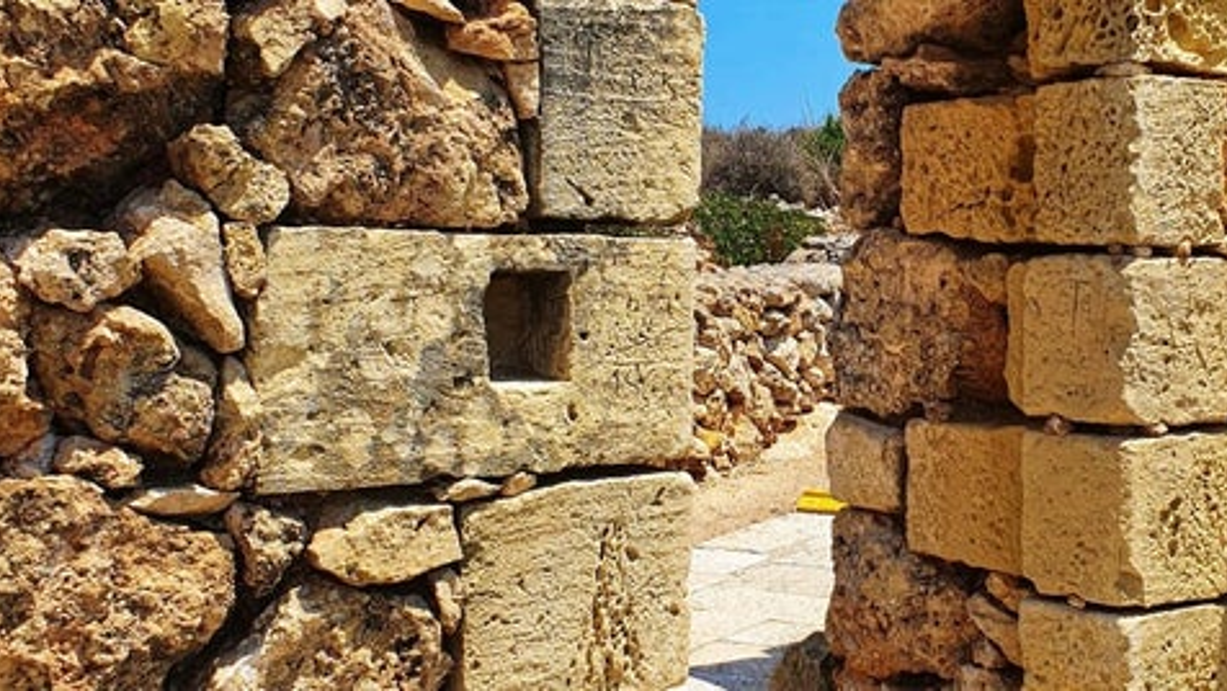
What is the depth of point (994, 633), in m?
4.086
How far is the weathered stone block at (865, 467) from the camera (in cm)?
447.3
